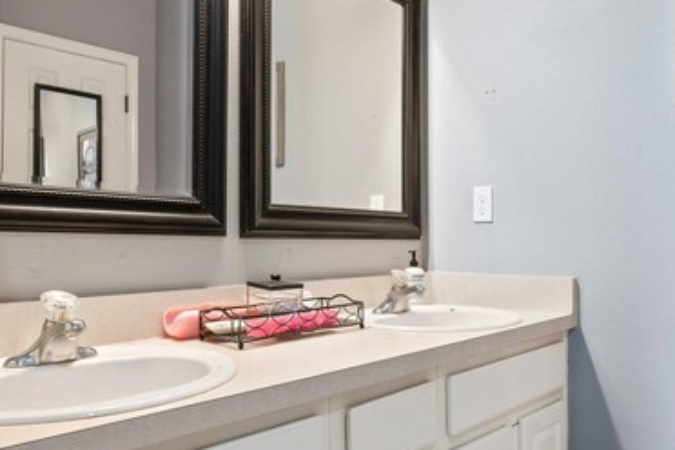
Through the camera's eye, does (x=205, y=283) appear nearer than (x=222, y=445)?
No

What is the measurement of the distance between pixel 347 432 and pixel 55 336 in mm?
534

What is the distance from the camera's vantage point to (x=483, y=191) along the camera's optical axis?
1.78 m

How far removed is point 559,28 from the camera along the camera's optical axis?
1622 millimetres

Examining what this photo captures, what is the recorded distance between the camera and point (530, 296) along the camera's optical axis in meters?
1.65

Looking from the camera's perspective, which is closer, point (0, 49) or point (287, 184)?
point (0, 49)

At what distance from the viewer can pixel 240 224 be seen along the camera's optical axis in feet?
4.81

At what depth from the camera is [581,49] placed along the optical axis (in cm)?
157

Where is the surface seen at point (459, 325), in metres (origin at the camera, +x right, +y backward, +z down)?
(0.35, -1.59, 0.28)

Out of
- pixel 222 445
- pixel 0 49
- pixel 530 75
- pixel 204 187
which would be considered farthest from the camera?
pixel 530 75

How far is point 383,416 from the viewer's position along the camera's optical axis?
1023 millimetres

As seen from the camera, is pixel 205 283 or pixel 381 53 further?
pixel 381 53

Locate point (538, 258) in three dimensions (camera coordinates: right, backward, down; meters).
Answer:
(0.59, -1.65, 0.10)

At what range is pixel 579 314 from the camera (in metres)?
1.56

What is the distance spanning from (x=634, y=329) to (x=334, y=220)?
860mm

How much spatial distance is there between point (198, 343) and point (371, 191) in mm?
807

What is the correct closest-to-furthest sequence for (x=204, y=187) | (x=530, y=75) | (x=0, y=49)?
(x=0, y=49), (x=204, y=187), (x=530, y=75)

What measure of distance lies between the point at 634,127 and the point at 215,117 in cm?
106

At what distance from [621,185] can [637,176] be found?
0.05m

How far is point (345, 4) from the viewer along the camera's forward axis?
1.76m

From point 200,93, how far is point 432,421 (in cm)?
90

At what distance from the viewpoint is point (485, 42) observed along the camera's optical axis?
180cm

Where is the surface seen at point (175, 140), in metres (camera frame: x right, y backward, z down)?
(-0.37, -1.36, -0.19)
